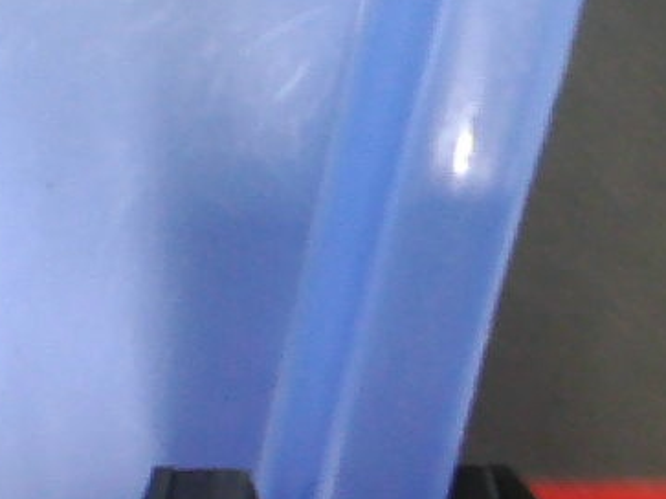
How much distance separates the camera from the surface at (169, 162)? 15.3 centimeters
How far from the camera would you say the surface at (0, 94) is? 14.7 centimeters
What depth does the camera see the surface at (485, 125) at? 11.4 centimeters
Is the surface at (465, 367) further away from the camera than the surface at (556, 391)? no
